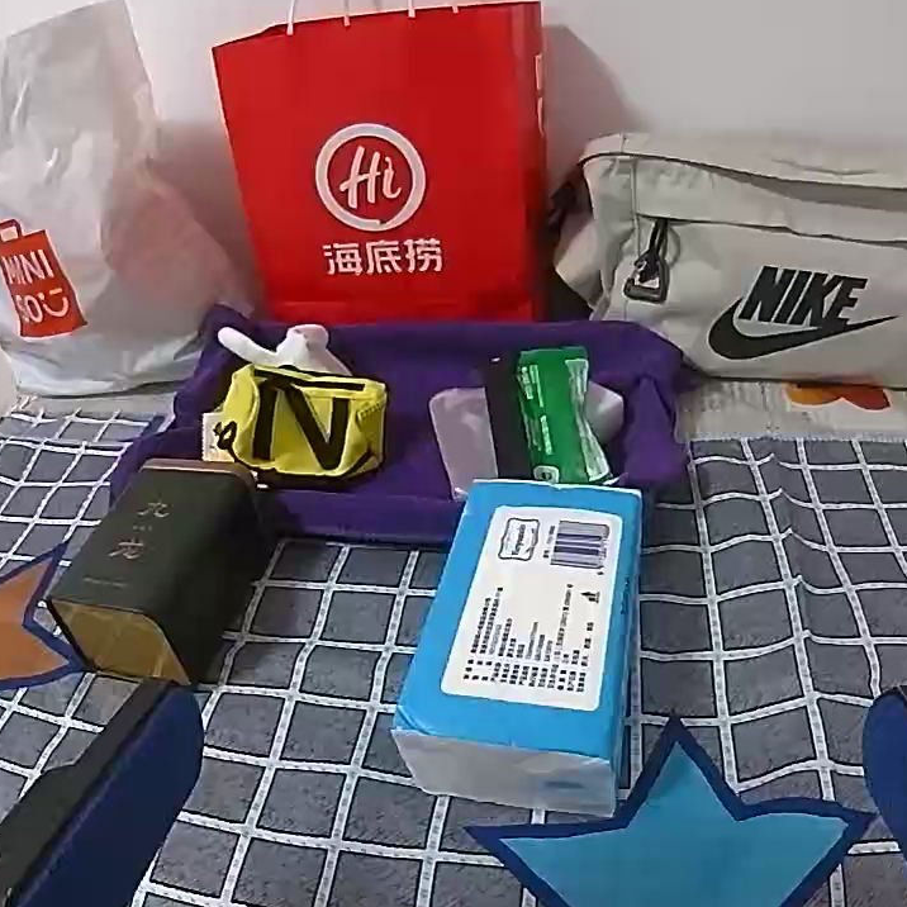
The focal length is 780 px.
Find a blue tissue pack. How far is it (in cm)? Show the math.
Pixel: (526, 641)
Edge pixels: (418, 635), (636, 652)
Apparent size = √((636 - 418)² + (652 - 635)²) = 219 px
Actual size ≈ 9.3 cm
Distance = focal length · actual size / apparent size = 780 · 9.3 / 219 = 33.1 cm
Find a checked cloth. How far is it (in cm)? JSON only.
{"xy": [900, 565], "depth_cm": 42.0}
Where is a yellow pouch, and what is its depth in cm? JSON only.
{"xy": [307, 426], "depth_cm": 49.1}
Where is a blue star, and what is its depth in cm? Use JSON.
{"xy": [678, 901], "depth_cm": 27.4}
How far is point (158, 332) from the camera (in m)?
0.573
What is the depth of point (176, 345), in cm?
58.6
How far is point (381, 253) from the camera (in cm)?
57.7
